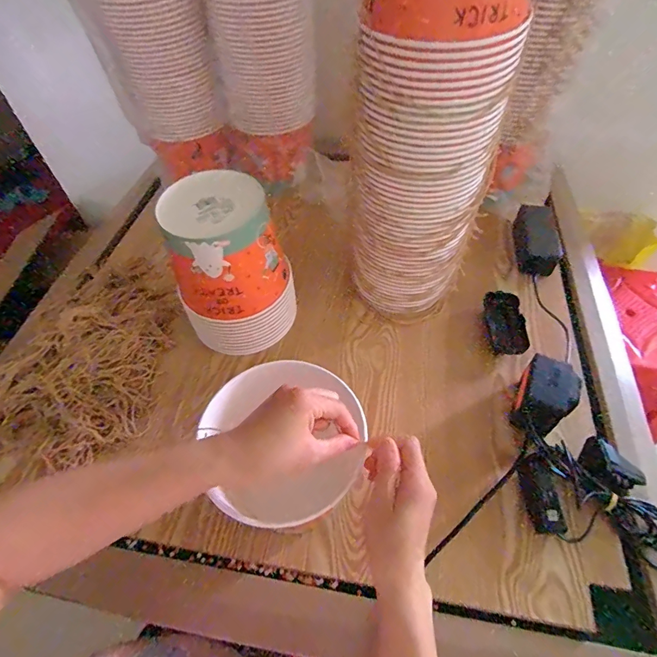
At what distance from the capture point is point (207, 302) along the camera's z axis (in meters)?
0.518

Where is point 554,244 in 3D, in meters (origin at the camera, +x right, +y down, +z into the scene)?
(0.374, -0.140, 0.662)

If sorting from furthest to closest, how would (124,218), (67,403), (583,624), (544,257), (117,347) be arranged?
1. (124,218)
2. (544,257)
3. (117,347)
4. (67,403)
5. (583,624)

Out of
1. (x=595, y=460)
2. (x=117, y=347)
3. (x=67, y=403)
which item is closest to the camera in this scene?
(x=595, y=460)

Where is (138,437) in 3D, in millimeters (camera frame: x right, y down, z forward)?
(-248, 143, 521)

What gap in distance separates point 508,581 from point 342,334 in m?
0.363

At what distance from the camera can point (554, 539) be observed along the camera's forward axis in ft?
1.418

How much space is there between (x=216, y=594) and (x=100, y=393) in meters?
0.293

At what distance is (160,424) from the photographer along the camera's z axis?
0.534m

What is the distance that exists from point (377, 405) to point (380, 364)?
0.066 metres

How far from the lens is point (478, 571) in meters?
0.426

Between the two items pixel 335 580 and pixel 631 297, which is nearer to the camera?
pixel 335 580

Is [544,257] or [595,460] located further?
[544,257]

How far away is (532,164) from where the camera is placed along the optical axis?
69.6 centimetres

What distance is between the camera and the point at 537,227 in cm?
69.1

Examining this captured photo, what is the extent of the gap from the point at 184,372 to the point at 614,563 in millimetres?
567

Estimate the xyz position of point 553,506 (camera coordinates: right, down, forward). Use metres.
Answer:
(0.246, 0.195, 0.439)

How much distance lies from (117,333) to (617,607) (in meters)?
0.684

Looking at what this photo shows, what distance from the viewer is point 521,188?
0.716 meters

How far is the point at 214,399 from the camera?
0.409 metres

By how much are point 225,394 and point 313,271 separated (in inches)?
12.84

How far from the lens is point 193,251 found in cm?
44.8

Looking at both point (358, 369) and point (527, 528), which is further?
point (358, 369)
